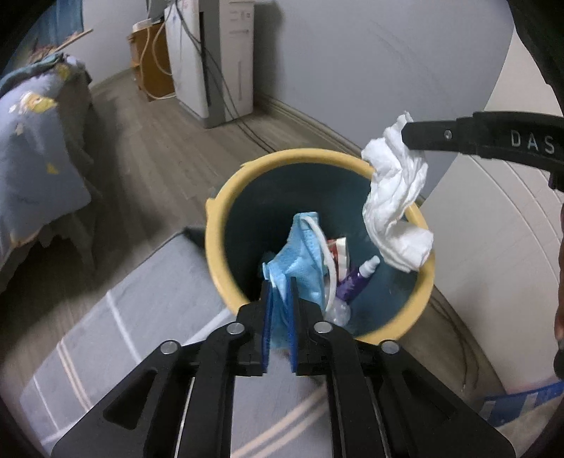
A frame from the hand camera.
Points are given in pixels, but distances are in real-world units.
Measured point to point, pixel (x=114, y=300) and pixel (x=373, y=205) are 28 centimetres apart.
Relative to the camera, pixel (x=230, y=290) sits at a depth of 18 centimetres.
Pixel (x=148, y=226) has a depth from the camera of 51 centimetres.
From where the picture was taken, pixel (x=420, y=285) is about 19 centimetres away.
In camera coordinates, pixel (x=160, y=105) has a depth of 92 centimetres.
The depth at pixel (x=310, y=200) is 35 centimetres.
Looking through the camera, pixel (x=114, y=300) is about 19 centimetres away.
The distance of pixel (x=230, y=290) from pixel (x=420, y=285) is about 19 centimetres.
